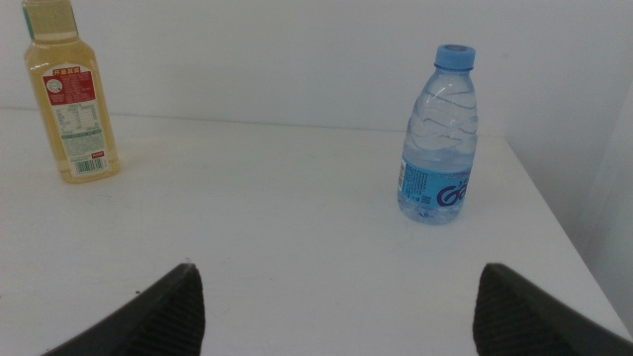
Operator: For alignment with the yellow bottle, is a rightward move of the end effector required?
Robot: nope
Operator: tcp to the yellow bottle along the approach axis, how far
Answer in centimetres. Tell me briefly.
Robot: About 33.2 cm.
